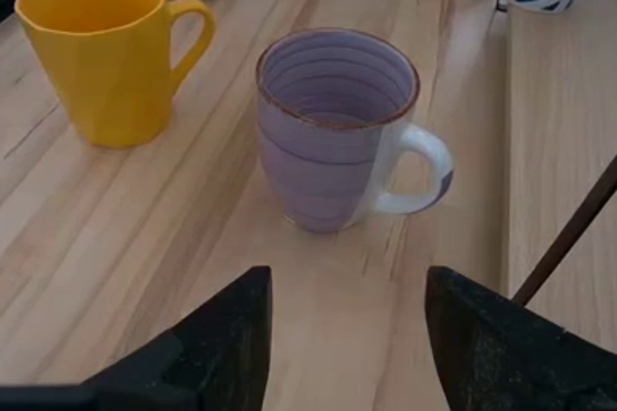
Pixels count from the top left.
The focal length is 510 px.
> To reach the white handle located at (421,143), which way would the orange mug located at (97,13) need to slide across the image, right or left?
right
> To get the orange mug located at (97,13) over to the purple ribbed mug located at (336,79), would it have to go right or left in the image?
right
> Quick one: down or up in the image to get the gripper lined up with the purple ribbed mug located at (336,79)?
up
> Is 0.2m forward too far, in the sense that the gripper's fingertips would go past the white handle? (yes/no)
yes
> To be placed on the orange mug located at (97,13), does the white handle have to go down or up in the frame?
up
